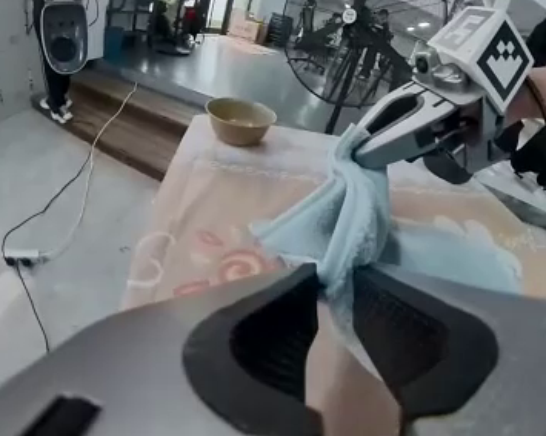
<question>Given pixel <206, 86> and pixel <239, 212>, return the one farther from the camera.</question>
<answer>Checking pixel <206, 86> against pixel <239, 212>, the farther from the camera turns out to be pixel <206, 86>.</answer>
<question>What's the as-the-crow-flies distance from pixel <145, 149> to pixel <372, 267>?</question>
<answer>A string stretched from pixel <145, 149> to pixel <372, 267> would measure 61.4 in.</answer>
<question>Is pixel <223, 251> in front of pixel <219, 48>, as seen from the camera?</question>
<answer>yes</answer>
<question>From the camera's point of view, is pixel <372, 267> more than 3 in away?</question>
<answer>yes</answer>
